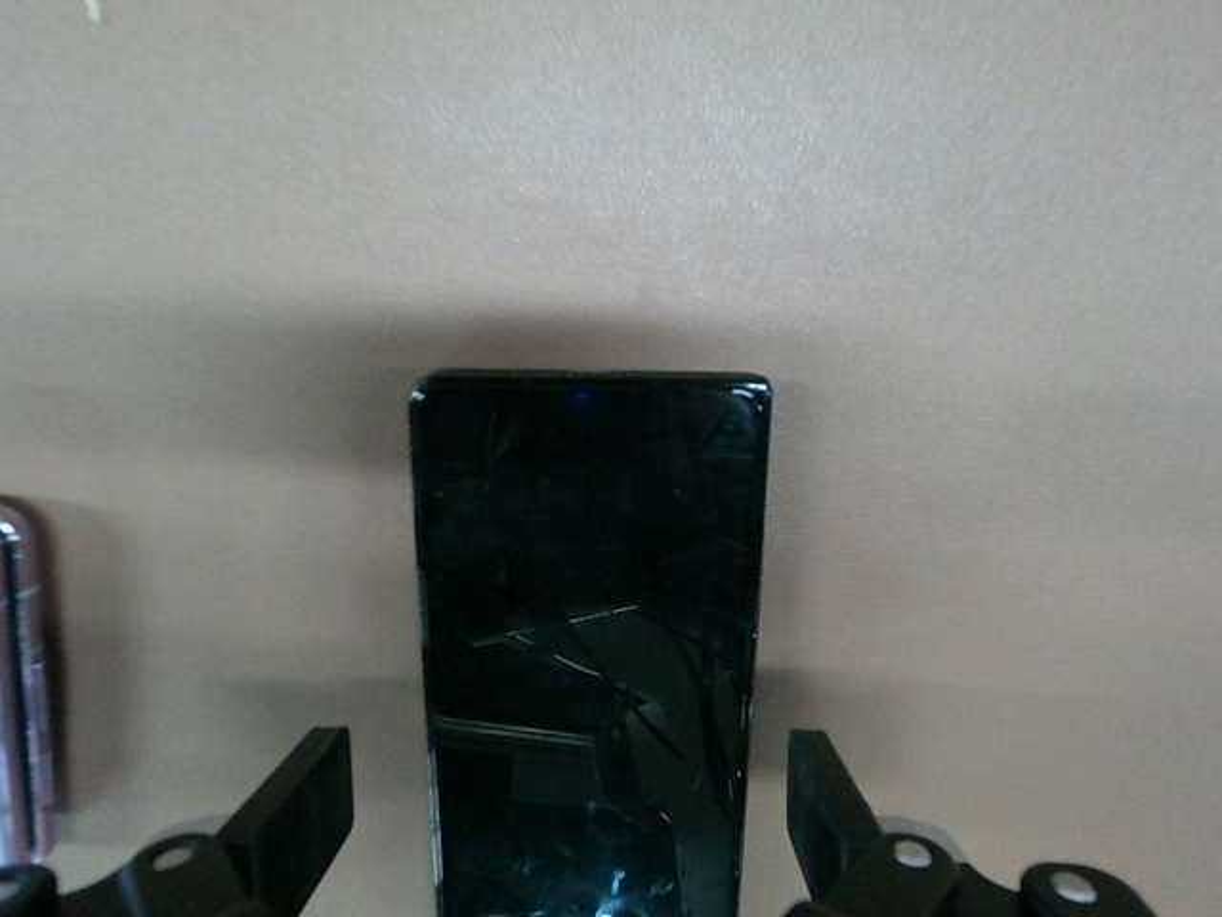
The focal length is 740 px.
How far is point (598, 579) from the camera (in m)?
0.147
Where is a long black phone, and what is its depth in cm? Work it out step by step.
Location: (592, 501)
Edges: (422, 643), (755, 643)
Size in pixels = 755 − 422 = 333 px
Physical size ≈ 6.8 cm
Depth = focal length × physical size ÷ size in pixels = 740 × 6.8 ÷ 333 = 15.1 cm
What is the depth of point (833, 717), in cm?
17.3
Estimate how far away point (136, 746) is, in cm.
16.8
